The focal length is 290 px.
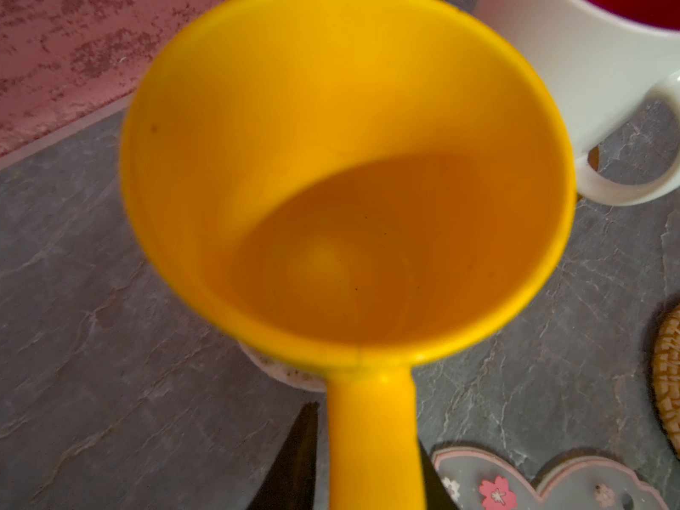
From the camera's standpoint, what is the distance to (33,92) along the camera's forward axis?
0.181m

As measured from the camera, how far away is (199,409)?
134 millimetres

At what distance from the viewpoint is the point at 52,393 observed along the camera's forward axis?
0.137m

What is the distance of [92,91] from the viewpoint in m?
0.197

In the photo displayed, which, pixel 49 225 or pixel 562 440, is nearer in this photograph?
pixel 562 440

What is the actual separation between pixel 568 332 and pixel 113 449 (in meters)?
0.223

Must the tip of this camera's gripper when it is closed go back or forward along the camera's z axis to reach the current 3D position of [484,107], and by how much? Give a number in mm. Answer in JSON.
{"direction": "back", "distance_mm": 29}

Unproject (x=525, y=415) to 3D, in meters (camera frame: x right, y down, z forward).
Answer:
(0.088, 0.071, 0.133)

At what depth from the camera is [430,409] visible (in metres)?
0.134

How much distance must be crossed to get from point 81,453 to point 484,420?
0.590 feet

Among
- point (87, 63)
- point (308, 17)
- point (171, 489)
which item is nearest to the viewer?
point (308, 17)

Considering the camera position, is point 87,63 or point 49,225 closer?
point 49,225

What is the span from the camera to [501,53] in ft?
0.193

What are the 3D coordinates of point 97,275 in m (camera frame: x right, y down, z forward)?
(-0.125, 0.010, 0.154)

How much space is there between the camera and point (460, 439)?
0.427 ft

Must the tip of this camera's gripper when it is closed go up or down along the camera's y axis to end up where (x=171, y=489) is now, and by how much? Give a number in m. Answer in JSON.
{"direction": "down", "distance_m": 0.043}

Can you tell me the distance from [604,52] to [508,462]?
0.504 feet

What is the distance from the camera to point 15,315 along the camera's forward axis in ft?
0.485

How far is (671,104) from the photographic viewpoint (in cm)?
9.4

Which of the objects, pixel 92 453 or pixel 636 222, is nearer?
pixel 92 453

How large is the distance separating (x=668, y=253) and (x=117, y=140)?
1.095 ft

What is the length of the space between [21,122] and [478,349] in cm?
29.6

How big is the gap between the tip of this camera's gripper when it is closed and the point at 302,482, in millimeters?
31

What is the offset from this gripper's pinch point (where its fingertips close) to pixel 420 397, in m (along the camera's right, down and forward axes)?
(0.035, 0.013, 0.041)

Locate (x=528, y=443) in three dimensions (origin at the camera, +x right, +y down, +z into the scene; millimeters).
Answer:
(87, 81, 129)

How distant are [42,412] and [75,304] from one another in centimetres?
4.5

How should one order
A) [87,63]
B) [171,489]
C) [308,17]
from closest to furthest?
[308,17] → [171,489] → [87,63]
